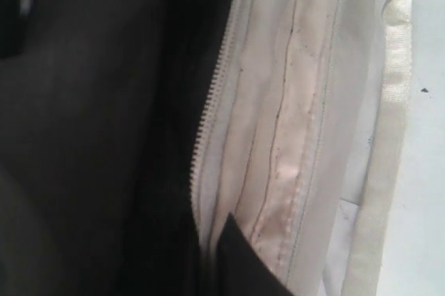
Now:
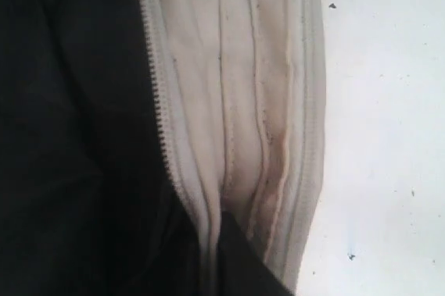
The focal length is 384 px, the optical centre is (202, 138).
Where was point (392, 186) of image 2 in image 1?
out of view
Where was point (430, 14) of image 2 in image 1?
out of view
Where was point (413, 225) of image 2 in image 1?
out of view
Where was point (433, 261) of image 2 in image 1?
out of view
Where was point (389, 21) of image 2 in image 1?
out of view
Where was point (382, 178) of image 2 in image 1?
out of view
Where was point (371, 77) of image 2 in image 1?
out of view
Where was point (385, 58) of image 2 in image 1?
out of view
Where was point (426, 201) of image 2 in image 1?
out of view
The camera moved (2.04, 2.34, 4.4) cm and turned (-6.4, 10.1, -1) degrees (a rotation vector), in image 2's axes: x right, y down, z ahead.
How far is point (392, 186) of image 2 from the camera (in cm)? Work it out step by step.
In image 1: out of view, so can't triangulate
Depth by eye ≈ 23.3 cm
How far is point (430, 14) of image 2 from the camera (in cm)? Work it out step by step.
In image 1: out of view, so can't triangulate
Depth by eye ≈ 24.5 cm
